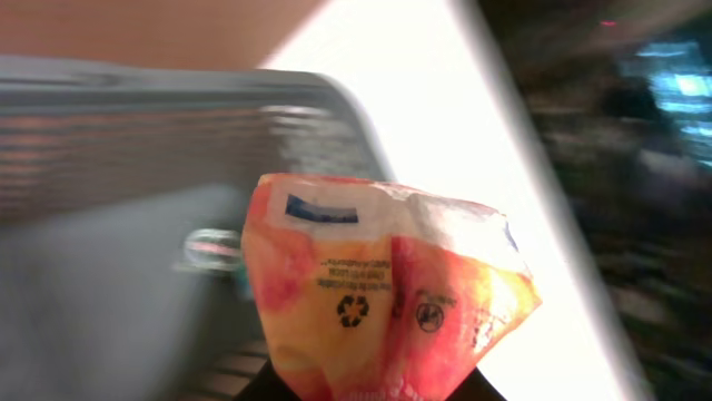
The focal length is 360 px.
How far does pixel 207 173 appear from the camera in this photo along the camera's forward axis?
475 millimetres

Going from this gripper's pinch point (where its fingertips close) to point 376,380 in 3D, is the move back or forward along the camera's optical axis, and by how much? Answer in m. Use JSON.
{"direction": "back", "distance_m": 0.034}

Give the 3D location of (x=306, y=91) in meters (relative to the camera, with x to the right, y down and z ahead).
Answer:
(-0.060, -0.126, 0.416)

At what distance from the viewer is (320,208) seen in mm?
74

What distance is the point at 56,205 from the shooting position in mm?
378

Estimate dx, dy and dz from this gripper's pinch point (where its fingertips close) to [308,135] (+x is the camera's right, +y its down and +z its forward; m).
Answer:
(-0.063, -0.119, 0.371)

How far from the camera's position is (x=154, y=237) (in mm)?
454

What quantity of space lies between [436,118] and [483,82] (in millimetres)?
81

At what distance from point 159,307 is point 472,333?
0.468 metres

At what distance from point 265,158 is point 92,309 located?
0.885 ft

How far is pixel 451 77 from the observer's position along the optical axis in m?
0.525

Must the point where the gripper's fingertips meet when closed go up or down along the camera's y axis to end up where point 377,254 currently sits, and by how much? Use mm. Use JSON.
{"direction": "up", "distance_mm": 24}

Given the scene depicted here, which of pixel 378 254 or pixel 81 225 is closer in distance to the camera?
pixel 378 254

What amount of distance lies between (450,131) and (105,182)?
0.442 meters

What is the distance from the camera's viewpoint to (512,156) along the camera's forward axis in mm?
500

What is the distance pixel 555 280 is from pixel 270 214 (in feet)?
1.729

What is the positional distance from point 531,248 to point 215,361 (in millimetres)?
453

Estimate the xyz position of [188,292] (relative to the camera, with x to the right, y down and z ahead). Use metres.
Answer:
(-0.218, 0.117, 0.462)

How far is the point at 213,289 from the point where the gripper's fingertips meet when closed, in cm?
44.4

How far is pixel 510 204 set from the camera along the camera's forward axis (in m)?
0.512

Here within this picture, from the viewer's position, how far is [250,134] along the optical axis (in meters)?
0.433

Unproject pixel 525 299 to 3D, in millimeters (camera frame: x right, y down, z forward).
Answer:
(33, 19, 71)

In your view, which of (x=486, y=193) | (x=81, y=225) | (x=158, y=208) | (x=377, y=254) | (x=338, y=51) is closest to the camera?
(x=377, y=254)

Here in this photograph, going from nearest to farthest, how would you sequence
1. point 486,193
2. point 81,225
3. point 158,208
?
point 81,225 < point 158,208 < point 486,193

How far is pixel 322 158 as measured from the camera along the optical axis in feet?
1.561

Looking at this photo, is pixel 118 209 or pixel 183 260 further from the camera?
pixel 183 260

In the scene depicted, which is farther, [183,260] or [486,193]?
[486,193]
